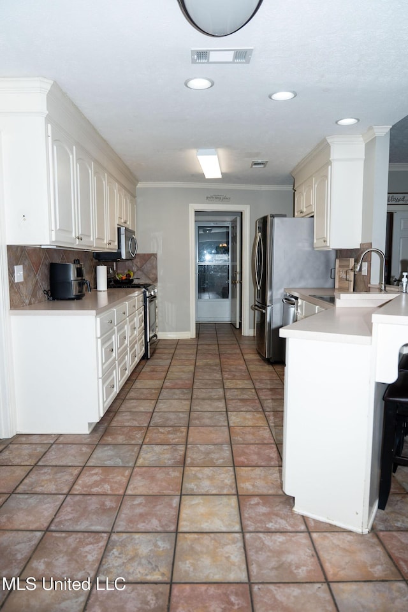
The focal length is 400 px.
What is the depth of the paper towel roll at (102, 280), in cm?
425.0
